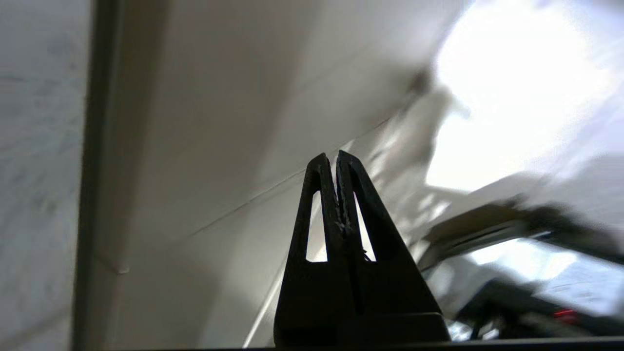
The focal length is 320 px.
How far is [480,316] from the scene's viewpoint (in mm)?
586
